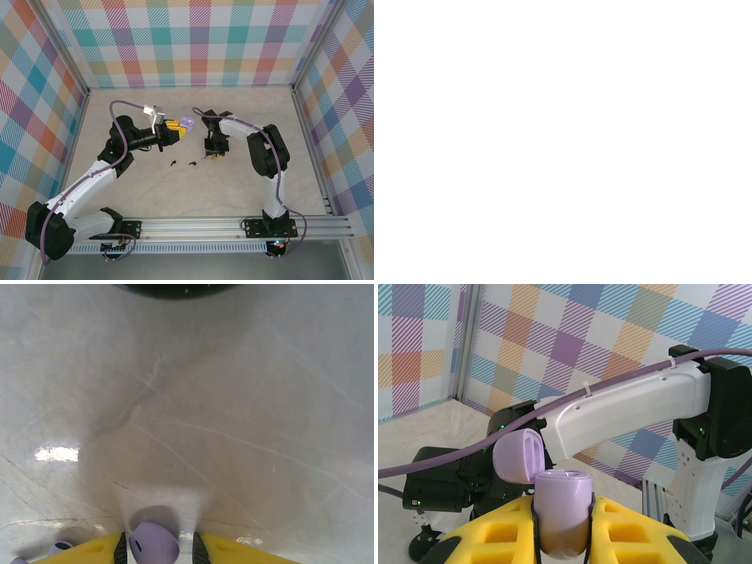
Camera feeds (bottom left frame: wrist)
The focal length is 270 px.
Depth estimate for the lilac earbud at (153,549), please. (Unit: millimeters)
=> 83
